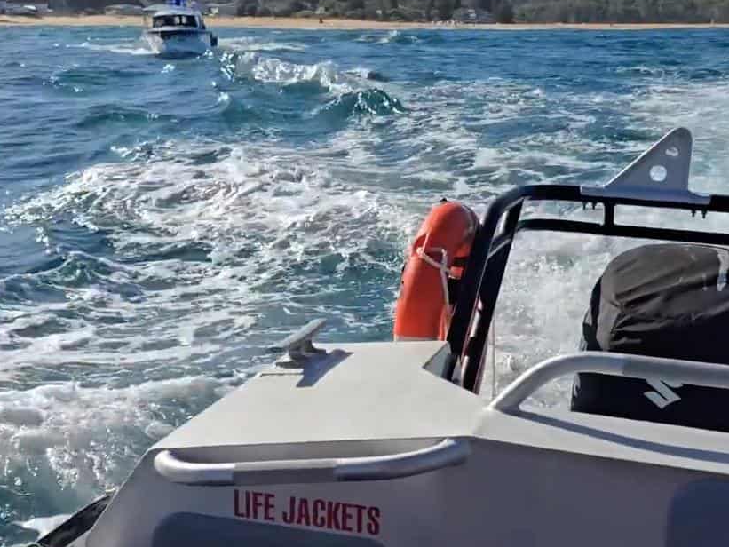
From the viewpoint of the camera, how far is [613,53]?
3188 centimetres

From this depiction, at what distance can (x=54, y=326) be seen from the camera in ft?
22.1

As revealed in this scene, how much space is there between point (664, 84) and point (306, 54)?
18625 mm

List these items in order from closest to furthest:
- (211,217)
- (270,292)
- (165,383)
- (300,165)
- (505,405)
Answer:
1. (505,405)
2. (165,383)
3. (270,292)
4. (211,217)
5. (300,165)

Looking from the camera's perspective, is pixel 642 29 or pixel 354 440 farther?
pixel 642 29

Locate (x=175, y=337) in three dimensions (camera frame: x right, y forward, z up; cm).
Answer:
(-111, 649, -38)

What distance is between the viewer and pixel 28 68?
106 feet

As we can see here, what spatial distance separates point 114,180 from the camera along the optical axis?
11.5 m

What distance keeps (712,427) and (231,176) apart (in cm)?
930

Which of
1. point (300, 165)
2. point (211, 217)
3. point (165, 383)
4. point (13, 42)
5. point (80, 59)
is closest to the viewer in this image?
point (165, 383)

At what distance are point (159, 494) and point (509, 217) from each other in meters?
1.31

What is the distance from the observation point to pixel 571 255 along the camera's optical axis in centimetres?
735

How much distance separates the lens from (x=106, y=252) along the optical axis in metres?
8.65

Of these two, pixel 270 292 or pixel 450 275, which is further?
pixel 270 292

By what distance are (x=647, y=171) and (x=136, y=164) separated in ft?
35.2

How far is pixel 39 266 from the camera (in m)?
8.15

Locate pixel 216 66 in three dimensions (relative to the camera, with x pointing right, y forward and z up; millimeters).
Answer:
(-4416, 33053, 6170)

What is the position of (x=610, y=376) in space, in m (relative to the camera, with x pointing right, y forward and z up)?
(0.50, 2.26, -0.21)

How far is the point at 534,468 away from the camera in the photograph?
1.67 m

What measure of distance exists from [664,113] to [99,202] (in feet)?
26.2

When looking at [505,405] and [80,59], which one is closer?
[505,405]

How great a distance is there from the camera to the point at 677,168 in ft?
7.84

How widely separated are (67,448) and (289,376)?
2.77 m
